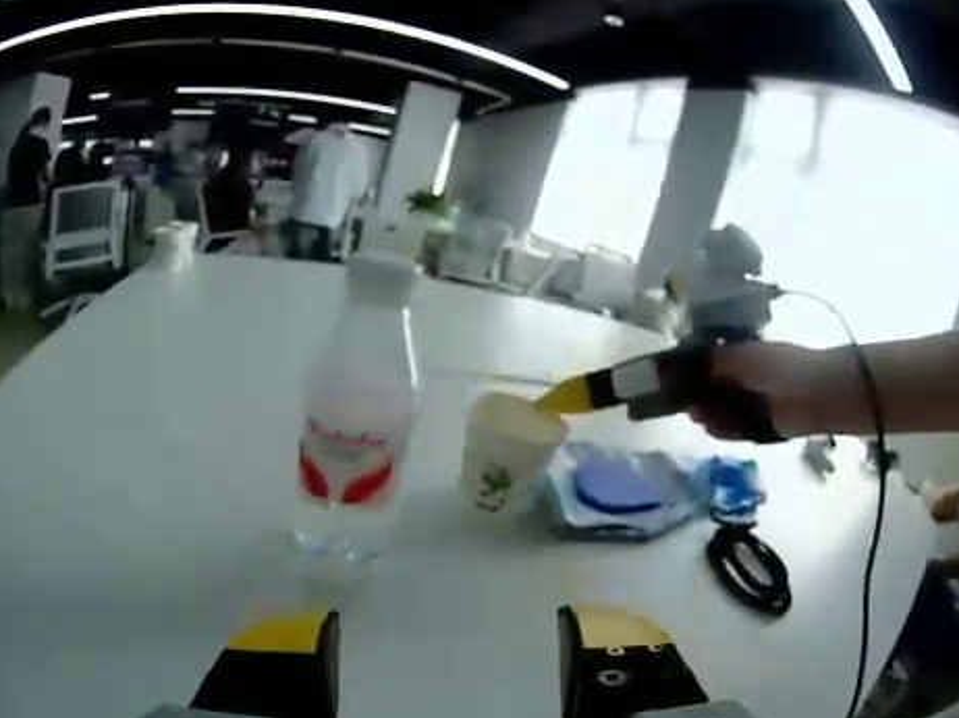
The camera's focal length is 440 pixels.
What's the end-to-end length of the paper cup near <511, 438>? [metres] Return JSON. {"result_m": 0.084}
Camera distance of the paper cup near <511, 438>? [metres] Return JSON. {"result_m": 0.276}
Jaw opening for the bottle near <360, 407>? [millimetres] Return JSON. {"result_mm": 49}
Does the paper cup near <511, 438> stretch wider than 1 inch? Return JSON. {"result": true}
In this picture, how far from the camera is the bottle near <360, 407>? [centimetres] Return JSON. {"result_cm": 18.4}
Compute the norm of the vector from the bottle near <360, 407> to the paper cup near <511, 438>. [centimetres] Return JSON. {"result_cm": 12.3}
